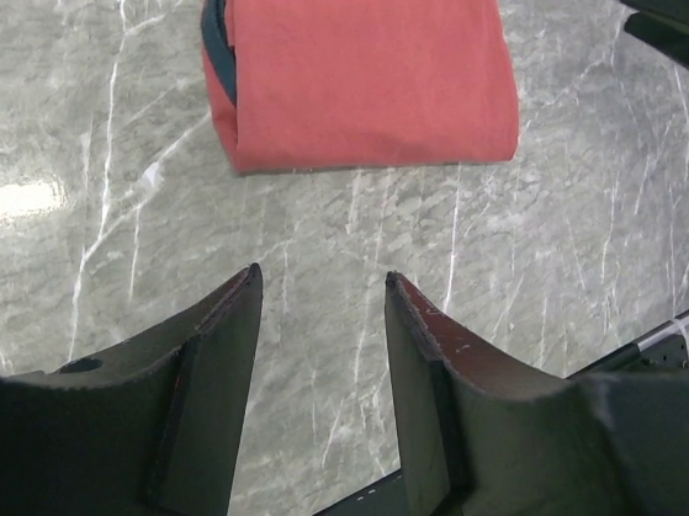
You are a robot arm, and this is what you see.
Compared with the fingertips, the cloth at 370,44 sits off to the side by 2.4 centimeters to the right.
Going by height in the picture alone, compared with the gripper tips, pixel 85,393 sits lower.
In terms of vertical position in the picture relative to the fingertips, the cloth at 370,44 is further up.
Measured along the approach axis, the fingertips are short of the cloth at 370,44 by 25.8 centimeters.
